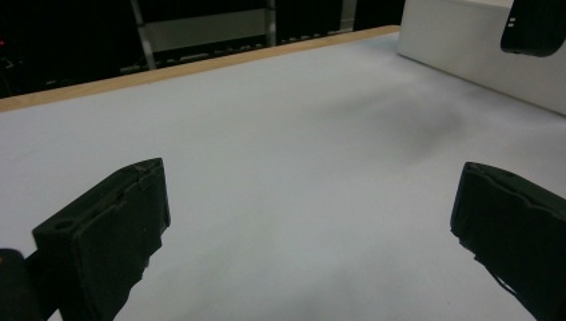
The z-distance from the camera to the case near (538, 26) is 219 mm.
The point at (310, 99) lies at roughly 350 mm from the camera.
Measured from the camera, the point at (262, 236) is 196 mm away.
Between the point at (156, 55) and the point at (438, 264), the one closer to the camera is the point at (438, 264).
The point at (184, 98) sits 348 mm from the camera.
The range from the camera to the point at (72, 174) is 240 mm.
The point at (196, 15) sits 1583 mm from the camera.
